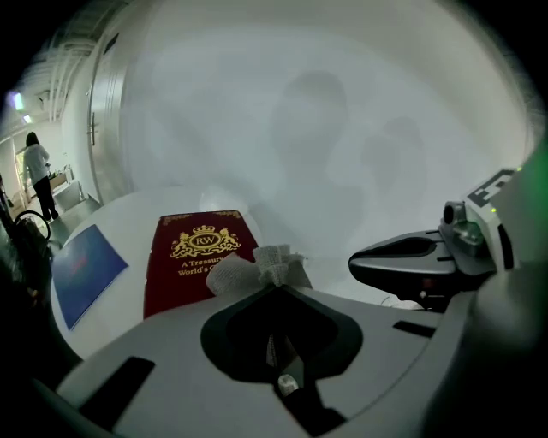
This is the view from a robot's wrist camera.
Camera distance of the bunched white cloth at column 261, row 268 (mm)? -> 116 mm
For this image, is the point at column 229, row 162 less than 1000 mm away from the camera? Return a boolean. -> true
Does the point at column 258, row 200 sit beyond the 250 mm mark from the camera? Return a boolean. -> true
